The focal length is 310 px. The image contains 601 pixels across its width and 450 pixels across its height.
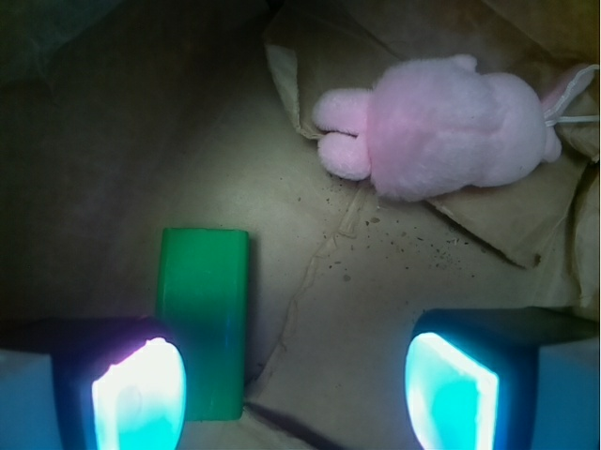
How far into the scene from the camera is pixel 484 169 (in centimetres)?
9.4

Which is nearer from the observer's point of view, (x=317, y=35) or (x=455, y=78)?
(x=455, y=78)

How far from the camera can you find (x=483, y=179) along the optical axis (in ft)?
0.321

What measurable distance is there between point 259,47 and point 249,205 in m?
0.074

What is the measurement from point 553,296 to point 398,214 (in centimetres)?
7.3

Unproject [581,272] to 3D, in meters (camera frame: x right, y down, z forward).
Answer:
(0.123, 0.018, 0.116)

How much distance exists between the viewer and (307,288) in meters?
0.127

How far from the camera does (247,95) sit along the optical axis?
0.138 metres

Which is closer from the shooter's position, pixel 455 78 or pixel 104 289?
pixel 455 78

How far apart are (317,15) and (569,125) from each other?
111 millimetres

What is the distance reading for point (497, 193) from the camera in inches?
4.74

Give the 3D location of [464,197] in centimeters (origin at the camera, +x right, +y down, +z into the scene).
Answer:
(7.1, -1.3, 12.1)

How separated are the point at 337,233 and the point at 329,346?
46 mm

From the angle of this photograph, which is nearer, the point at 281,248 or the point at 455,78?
the point at 455,78

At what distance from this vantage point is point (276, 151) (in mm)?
135

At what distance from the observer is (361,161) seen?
10.8 centimetres

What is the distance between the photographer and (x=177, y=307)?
105 mm

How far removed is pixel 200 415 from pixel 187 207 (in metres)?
0.080

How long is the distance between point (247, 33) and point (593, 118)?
0.469ft

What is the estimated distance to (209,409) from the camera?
0.100 metres

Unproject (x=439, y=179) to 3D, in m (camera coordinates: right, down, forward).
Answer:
(0.047, -0.015, 0.094)
